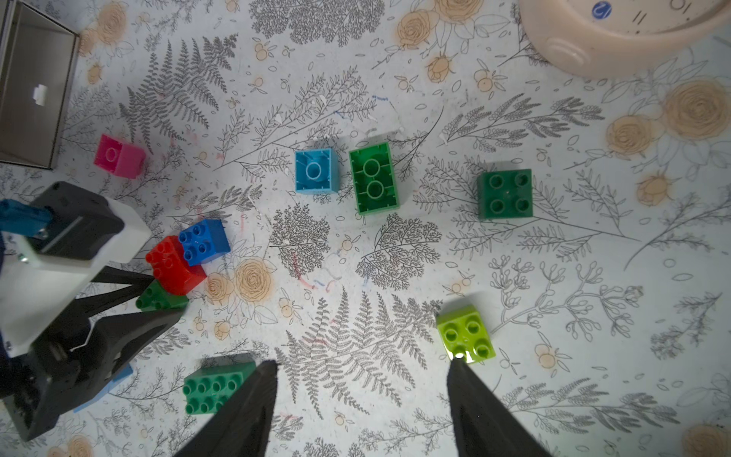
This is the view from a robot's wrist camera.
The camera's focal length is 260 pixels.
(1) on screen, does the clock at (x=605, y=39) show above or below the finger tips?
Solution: above
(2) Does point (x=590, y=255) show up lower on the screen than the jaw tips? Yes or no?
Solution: no
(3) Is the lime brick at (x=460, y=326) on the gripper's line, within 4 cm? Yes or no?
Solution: no
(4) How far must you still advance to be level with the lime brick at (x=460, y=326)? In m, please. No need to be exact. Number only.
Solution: 0.07
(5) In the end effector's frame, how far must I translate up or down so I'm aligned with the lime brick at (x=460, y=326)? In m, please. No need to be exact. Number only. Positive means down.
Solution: 0.05
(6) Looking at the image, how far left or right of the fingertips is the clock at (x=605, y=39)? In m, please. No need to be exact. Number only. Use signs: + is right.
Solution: 0.15
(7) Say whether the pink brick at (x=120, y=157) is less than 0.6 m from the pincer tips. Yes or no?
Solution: yes
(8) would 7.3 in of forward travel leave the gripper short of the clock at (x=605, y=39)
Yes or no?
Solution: no
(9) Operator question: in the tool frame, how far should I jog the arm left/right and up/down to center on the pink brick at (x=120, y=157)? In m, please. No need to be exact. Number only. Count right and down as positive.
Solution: -0.24, -0.03
